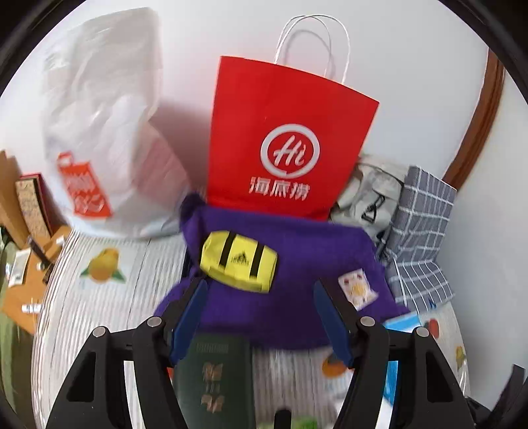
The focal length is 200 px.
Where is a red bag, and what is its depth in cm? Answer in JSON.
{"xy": [284, 139], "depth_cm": 25.5}
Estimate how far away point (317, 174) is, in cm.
30.1
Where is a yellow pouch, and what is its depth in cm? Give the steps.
Position in the image: (238, 262)
Opposite edges: (201, 249), (274, 273)
Size in pixels = sqrt((274 - 201)**2 + (273 - 249)**2) = 77 px
Physical size ~ 10.9 cm
Distance = focal length * physical size / size in pixels = 200 * 10.9 / 77 = 28.3 cm
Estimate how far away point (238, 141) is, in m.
0.255
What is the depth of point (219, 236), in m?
0.298
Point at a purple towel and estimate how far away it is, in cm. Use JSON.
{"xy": [297, 297], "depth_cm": 29.1}
